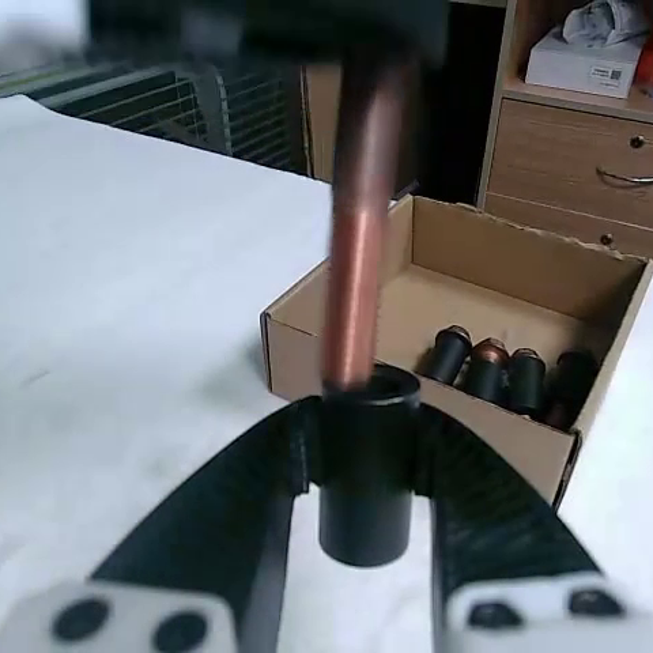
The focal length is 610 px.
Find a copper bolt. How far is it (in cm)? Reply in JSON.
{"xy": [374, 82], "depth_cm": 10.5}
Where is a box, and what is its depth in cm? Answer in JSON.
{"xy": [601, 71], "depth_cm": 108.4}
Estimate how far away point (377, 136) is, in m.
0.108
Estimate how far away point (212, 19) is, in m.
0.090
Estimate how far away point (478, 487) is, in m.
0.105
